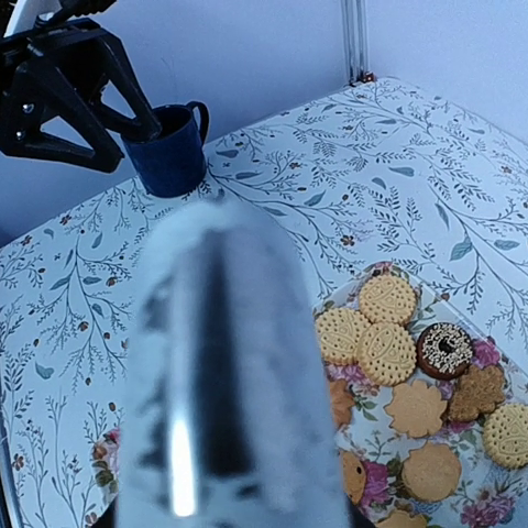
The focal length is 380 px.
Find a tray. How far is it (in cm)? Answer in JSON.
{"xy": [490, 490], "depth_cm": 17.4}
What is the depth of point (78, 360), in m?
0.32
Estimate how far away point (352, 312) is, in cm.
27.9
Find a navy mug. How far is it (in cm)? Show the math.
Position in the image: (169, 162)
Edge pixels: (130, 157), (201, 146)
Size in pixels = sqrt((201 - 130)^2 + (157 - 146)^2) = 72 px
True size ≈ 8.2 cm
Depth = focal length * true size / size in pixels = 380 * 8.2 / 72 = 43.3 cm
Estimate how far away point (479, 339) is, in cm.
23.8
